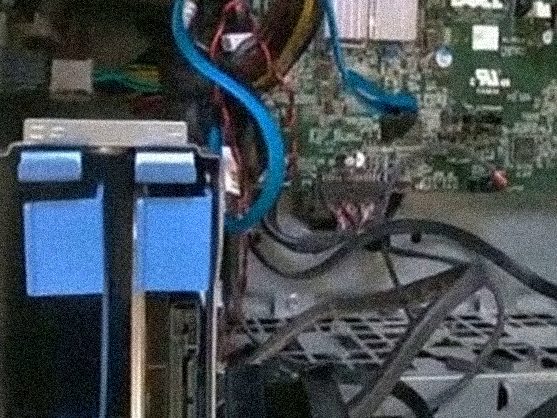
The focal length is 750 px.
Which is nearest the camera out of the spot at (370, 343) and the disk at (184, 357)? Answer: the disk at (184, 357)
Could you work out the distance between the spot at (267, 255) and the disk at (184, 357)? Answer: about 149 mm
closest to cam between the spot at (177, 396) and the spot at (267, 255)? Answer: the spot at (177, 396)
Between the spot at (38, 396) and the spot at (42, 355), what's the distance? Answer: about 27 mm
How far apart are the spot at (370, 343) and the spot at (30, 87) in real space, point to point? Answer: about 186 mm
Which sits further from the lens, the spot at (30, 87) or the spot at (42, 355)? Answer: the spot at (42, 355)
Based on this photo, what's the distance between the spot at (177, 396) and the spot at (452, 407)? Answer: about 124 mm
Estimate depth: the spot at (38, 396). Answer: about 305 mm
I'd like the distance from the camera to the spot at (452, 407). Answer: about 290 mm
